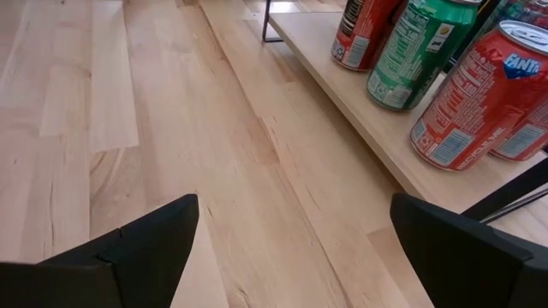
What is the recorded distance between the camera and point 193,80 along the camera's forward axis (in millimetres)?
377

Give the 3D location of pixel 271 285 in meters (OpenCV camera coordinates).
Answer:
(-0.001, 0.103, 0.220)

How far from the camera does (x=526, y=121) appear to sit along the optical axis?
0.26 metres

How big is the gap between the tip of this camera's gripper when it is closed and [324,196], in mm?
182

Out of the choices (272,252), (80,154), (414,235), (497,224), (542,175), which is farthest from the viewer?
(497,224)

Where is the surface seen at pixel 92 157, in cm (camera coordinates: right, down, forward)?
(-17.7, 0.2, 27.1)

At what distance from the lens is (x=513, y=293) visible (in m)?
0.06

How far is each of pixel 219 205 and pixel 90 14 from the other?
41.8cm

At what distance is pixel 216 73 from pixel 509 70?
0.33 m

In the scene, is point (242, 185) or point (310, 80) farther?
point (310, 80)

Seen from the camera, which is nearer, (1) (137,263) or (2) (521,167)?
(1) (137,263)

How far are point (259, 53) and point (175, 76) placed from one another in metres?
0.15

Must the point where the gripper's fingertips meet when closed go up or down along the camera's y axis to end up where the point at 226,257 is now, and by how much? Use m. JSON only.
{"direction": "down", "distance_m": 0.066}

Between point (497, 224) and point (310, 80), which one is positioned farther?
point (310, 80)

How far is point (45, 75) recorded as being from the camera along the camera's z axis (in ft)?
1.11

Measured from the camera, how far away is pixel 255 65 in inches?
16.80

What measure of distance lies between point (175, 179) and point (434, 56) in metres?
0.28

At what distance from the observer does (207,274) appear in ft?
0.71

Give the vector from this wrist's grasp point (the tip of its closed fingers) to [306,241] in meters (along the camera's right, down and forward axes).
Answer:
(0.020, 0.058, 0.139)

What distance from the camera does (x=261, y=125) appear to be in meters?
0.34

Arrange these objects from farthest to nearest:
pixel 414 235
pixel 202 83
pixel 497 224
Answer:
pixel 202 83
pixel 497 224
pixel 414 235

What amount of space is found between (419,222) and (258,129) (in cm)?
25.9

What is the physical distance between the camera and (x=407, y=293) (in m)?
0.23

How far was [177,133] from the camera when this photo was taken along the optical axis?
1.015ft

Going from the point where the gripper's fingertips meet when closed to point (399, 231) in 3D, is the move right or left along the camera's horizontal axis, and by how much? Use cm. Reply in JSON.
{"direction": "right", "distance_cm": 3.6}

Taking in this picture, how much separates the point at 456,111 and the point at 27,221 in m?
0.36

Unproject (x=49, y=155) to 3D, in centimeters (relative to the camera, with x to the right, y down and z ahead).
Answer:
(-21.6, -0.1, 26.5)
